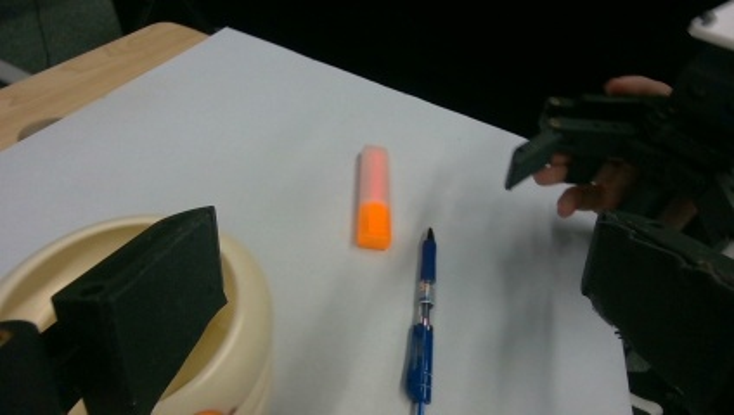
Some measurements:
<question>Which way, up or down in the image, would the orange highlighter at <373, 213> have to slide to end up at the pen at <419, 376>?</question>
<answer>down</answer>
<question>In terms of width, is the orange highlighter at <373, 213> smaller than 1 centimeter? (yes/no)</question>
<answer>No</answer>
